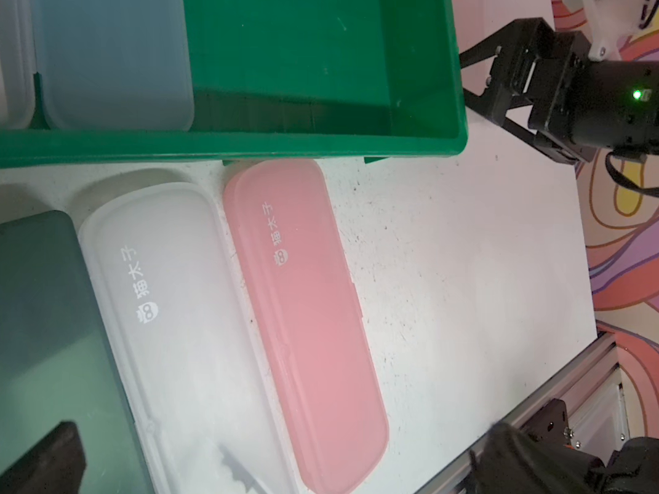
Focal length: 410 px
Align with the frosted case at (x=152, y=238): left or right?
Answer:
Left
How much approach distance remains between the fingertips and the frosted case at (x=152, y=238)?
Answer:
~12.6 cm
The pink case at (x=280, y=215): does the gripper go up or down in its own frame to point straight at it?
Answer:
Down
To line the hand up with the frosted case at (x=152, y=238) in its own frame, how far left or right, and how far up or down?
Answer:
Left 6.7 cm; down 2.1 cm
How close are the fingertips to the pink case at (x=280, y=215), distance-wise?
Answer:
~17.6 cm
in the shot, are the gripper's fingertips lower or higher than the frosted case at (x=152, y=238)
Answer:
Lower
